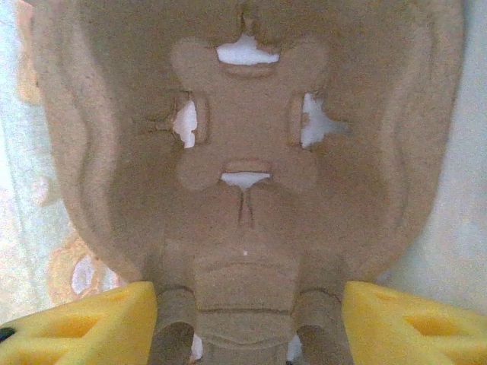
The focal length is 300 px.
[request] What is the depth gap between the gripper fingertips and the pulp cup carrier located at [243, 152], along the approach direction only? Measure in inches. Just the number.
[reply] 1.7
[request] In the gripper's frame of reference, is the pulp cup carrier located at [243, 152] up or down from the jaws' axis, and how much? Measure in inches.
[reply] up: 1.2
